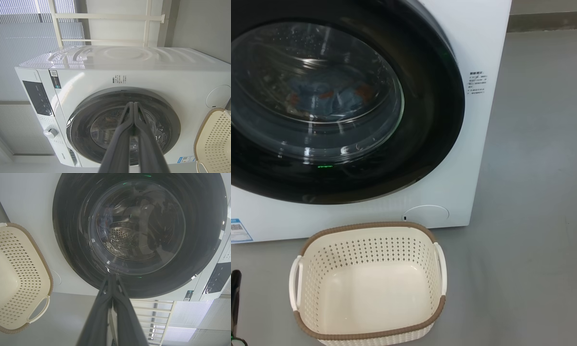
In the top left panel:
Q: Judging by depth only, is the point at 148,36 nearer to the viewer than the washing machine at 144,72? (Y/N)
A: N.
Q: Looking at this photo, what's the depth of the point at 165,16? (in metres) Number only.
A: 0.882
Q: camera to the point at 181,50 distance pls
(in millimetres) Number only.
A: 565
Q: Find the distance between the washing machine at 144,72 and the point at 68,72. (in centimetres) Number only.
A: 23.6
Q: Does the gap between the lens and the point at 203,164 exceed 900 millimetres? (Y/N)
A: N.
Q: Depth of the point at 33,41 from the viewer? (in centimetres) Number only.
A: 111.0
